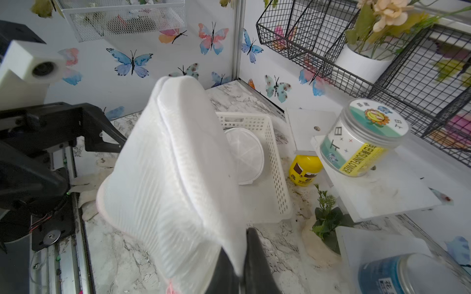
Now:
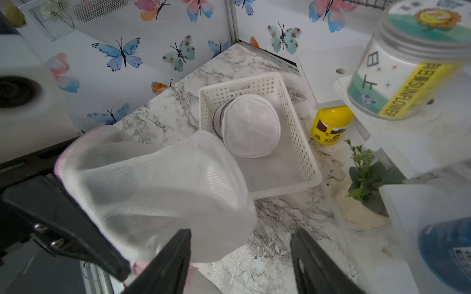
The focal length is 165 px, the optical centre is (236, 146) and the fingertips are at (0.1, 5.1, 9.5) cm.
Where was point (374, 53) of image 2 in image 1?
[339, 127]
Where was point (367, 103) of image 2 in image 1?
[332, 159]
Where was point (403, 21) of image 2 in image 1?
[357, 113]
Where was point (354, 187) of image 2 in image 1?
[317, 224]
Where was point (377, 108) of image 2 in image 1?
[338, 165]
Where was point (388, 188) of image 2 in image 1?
[341, 229]
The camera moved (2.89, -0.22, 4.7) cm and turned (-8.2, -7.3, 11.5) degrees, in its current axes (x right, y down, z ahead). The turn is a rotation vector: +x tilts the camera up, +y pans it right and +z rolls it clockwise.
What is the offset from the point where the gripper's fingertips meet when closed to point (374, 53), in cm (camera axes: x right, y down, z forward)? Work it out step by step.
In image 1: (339, 127)
Lens distortion: small, but non-square pixels can throw off triangulation
Depth by eye ~ 17.3 cm
Right of the camera ~ 14.5 cm
Down from the camera ~ -9.1 cm
Offset = (right, down, depth) - fingertips = (14.5, -9.1, 17.3) - (0.1, 5.1, 9.5) = (14.4, -14.2, 7.8) cm
Between the fingers? no
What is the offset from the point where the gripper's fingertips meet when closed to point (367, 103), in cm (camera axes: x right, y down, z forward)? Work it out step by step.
In image 1: (332, 159)
Lens distortion: small
Without the rotation = (332, 159) rotated by (8.2, 7.3, -11.5) degrees = (362, 112)
Shift in y = 112 - 103 = 9 px, too small to triangulate
Depth by eye ~ 20.3 cm
Right of the camera ~ 16.1 cm
Down from the camera ~ -4.9 cm
Offset = (right, down, depth) - fingertips = (16.1, -4.9, 20.3) - (0.1, 5.1, 9.5) = (16.0, -10.0, 10.8) cm
Between the fingers? no
